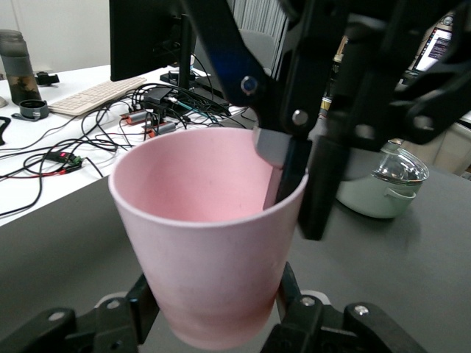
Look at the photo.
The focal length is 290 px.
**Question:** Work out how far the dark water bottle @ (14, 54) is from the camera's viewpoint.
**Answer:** Roughly 83.4 cm.

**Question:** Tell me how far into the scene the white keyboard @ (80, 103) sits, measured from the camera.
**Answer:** Roughly 96.7 cm.

